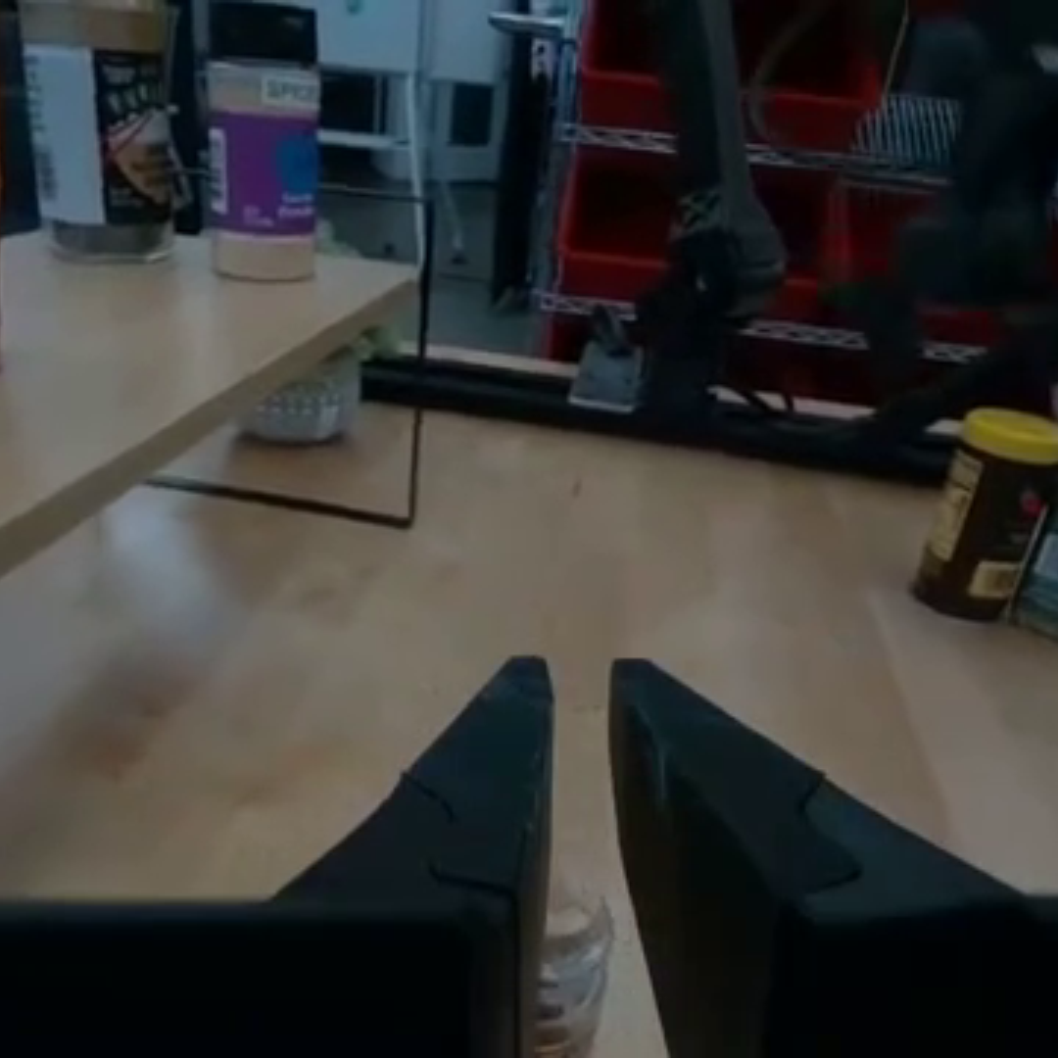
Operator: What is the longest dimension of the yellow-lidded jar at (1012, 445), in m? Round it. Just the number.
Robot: 0.11
